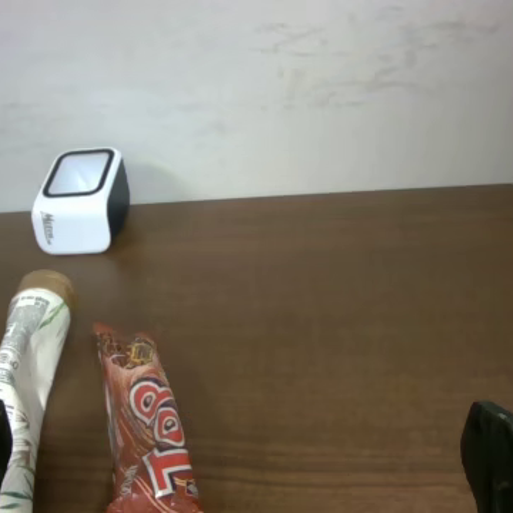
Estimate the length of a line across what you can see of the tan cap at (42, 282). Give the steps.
Physical size ~ 4.7 cm
Edge pixels: (23, 276), (75, 293)
Apparent size = sqrt((75 - 23)**2 + (293 - 276)**2) = 55 px
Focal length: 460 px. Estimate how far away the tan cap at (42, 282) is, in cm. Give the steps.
Distance = focal length * physical size / apparent size = 460 * 4.7 / 55 = 39.3 cm
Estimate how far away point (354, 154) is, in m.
0.592
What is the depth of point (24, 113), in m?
0.605
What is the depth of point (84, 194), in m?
0.523
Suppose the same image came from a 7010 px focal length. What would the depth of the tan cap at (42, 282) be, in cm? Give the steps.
Distance = focal length * physical size / apparent size = 7010 * 4.7 / 55 = 599.0 cm
